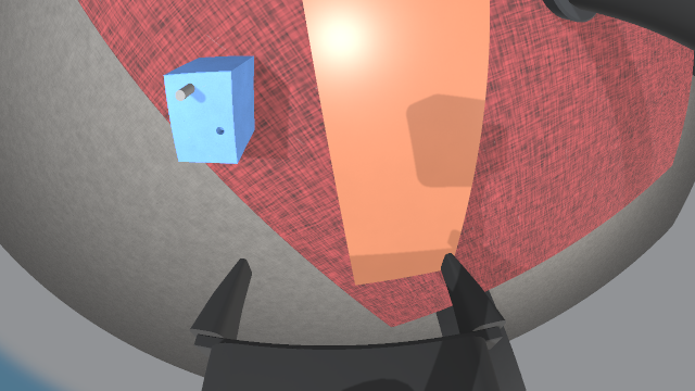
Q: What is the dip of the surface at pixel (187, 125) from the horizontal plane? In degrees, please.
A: about 0 deg
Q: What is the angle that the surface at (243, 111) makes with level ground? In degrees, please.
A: about 90 deg
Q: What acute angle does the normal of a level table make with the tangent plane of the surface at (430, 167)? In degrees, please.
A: about 90 deg
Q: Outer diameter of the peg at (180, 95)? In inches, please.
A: about 0.3 inches
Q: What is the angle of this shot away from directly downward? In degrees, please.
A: about 39 deg
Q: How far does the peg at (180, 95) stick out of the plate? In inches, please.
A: about 0.5 inches
